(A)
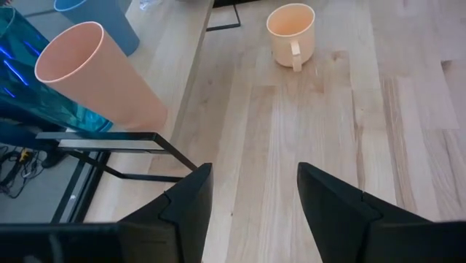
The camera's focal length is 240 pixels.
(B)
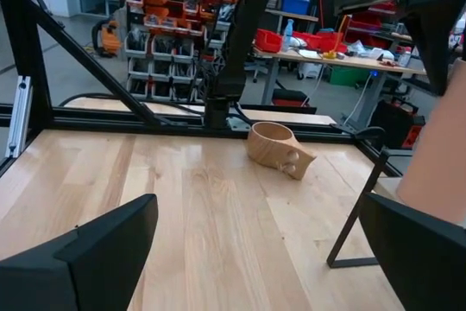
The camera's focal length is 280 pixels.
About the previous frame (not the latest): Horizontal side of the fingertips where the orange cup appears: left
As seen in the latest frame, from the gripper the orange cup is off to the right.
